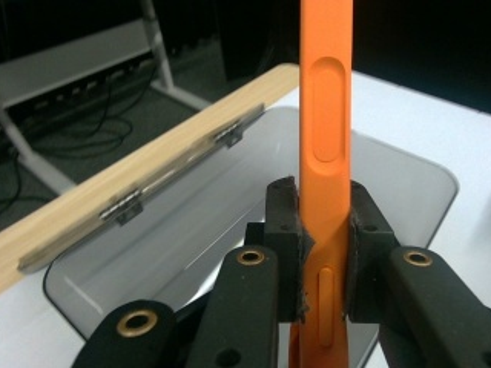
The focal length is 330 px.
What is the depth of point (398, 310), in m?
0.070
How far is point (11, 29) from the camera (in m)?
1.235
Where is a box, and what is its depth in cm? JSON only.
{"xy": [212, 223], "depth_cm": 33.4}
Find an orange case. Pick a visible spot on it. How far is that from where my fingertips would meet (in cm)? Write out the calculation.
Where the fingertips would meet: at (312, 206), depth ~ 11.4 cm
Orange case: at (326, 154), depth ~ 8.3 cm
Forward = object depth - fingertip depth = 8.3 - 11.4 = -3.1 cm
Right of the fingertips ~ 0.1 cm
Down from the fingertips ~ -1.5 cm
Total distance = sqrt(forward**2 + right**2 + down**2) = sqrt((-3.1)**2 + 0.1**2 + (-1.5)**2) = 3.4 cm
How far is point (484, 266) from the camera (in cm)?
30.2
